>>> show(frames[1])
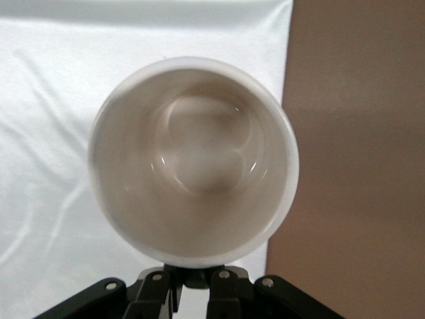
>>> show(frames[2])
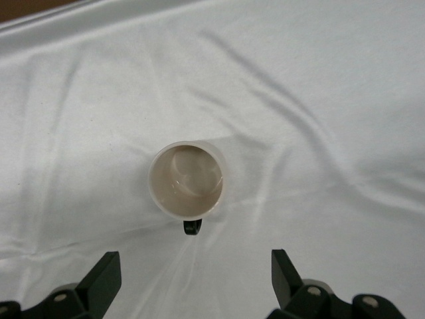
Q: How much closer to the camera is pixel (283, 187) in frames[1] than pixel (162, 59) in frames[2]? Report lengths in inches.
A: 9.3 inches
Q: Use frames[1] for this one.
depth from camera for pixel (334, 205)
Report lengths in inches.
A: 13.3 inches
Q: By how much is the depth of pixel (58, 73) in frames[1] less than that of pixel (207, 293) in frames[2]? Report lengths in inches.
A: 3.0 inches
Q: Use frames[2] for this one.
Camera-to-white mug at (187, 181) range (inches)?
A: 15.1 inches
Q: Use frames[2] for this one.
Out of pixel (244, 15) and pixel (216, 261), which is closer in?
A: Pixel (244, 15)
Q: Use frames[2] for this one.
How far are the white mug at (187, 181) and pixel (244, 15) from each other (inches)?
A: 9.7 inches
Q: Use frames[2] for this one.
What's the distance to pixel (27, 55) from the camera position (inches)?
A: 15.3 inches
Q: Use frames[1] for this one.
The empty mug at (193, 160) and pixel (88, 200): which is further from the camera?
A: Pixel (88, 200)
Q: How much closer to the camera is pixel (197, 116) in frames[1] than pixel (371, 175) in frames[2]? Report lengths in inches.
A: 6.9 inches
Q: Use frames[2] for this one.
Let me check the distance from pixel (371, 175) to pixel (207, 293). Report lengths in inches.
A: 12.0 inches
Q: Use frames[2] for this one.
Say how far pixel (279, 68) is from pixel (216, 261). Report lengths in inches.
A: 11.9 inches
